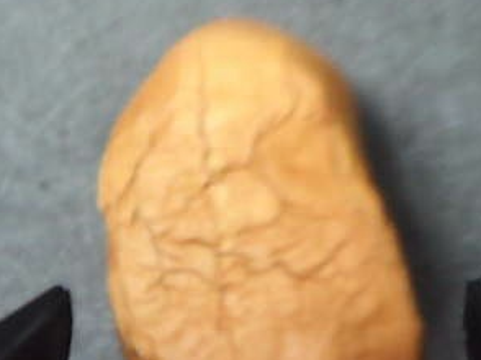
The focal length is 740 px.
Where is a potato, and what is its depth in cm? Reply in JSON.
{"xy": [254, 283], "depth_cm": 11.7}
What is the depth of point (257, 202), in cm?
12.1
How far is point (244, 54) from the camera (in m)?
0.131
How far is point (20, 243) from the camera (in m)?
0.165
